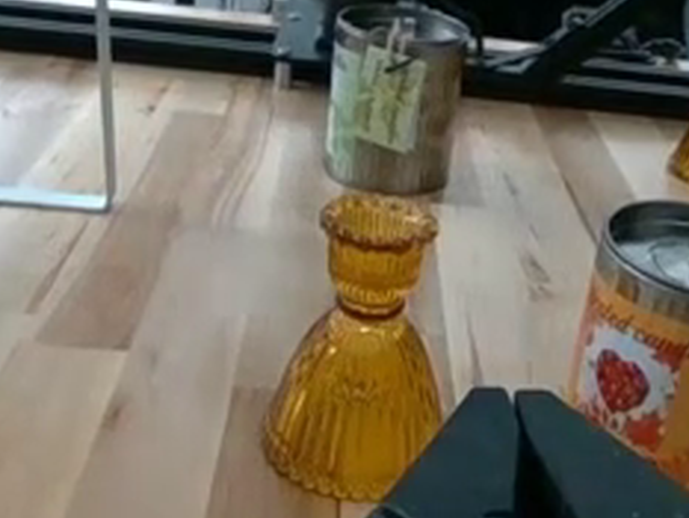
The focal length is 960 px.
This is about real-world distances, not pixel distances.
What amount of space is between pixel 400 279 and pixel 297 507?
0.278 feet

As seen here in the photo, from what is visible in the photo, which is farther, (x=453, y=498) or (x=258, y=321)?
(x=258, y=321)

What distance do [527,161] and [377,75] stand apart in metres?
0.15

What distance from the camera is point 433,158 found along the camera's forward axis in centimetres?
56.3

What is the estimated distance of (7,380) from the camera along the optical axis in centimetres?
37.7

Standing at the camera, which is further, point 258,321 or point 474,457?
point 258,321

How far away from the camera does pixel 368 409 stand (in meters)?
0.33

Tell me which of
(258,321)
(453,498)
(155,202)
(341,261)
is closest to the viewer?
(453,498)

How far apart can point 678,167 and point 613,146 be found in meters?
0.05

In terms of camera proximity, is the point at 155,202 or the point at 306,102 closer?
the point at 155,202

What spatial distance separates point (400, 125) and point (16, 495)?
0.30 m

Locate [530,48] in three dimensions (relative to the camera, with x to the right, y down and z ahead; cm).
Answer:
(14.6, -16.3, 74.1)

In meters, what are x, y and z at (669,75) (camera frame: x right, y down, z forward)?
(0.261, -0.147, 0.751)

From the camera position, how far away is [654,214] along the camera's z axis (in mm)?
337

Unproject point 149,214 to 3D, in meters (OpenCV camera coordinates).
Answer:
(-0.101, -0.023, 0.516)

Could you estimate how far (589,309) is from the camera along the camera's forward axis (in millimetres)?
335

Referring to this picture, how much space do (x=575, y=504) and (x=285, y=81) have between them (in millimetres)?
672

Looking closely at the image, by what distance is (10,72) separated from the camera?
27.70 inches

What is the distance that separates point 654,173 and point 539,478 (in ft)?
1.92

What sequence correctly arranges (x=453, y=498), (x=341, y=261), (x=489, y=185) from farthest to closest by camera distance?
(x=489, y=185), (x=341, y=261), (x=453, y=498)

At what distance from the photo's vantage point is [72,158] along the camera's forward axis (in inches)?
22.66

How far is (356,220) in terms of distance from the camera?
12.46 inches

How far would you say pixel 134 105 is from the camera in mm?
666
